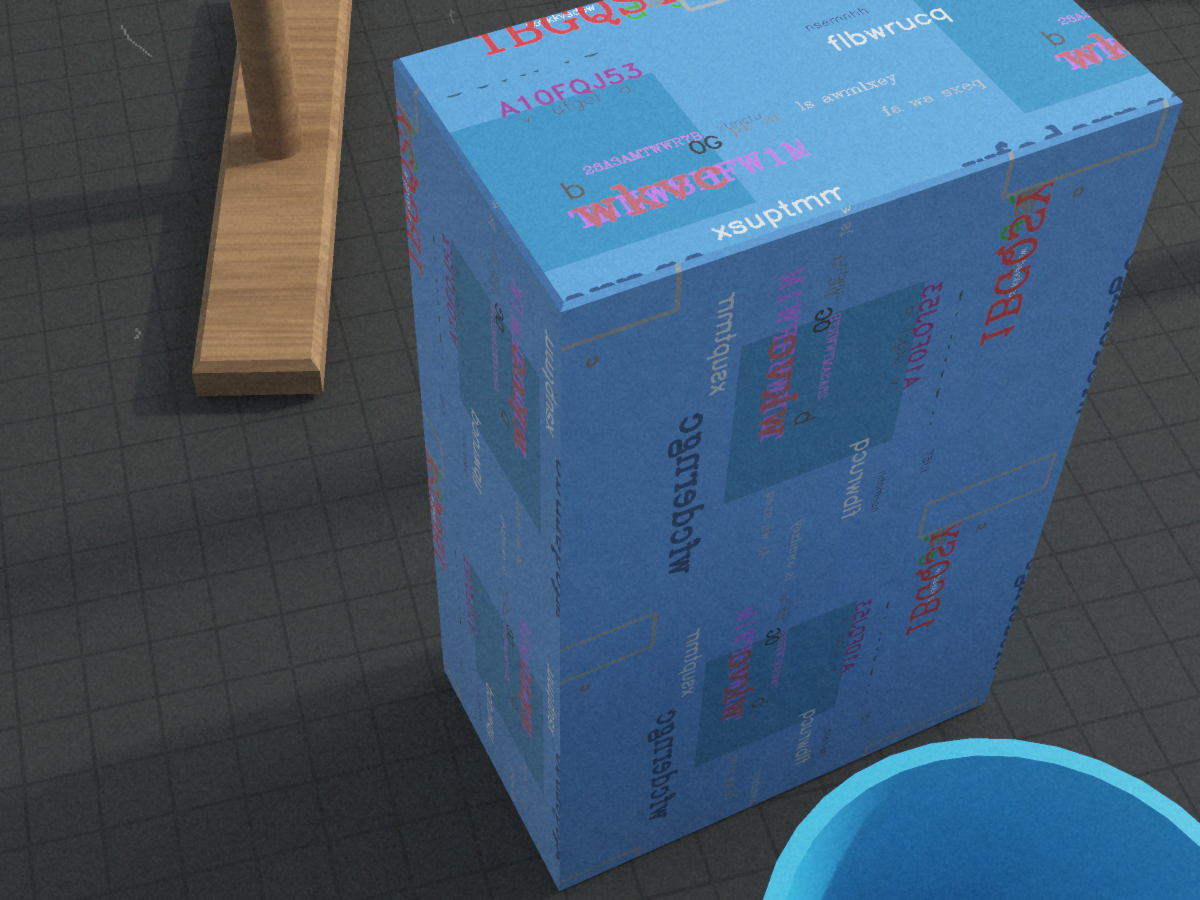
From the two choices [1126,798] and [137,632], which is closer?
[1126,798]

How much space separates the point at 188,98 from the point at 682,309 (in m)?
0.305

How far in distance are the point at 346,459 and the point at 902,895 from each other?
18.4 cm

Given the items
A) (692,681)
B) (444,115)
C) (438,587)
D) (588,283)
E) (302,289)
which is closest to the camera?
(588,283)

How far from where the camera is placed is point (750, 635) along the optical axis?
0.318 meters

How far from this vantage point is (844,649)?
338mm

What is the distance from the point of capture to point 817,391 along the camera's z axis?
0.274m

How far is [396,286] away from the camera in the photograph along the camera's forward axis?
465 mm

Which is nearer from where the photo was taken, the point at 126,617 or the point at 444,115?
the point at 444,115

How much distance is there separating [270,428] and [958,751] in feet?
0.696

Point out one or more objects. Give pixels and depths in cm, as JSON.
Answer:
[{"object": "box", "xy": [751, 376], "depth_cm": 26.3}]

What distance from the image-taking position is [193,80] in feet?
1.694

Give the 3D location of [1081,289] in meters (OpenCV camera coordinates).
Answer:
(0.076, -0.025, 0.287)

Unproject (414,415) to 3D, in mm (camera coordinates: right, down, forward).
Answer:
(-44, -8, 436)

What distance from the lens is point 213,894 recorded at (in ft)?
1.165

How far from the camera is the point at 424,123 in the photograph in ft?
0.861

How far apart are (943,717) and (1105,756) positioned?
0.112 ft

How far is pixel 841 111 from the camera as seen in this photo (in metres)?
0.260
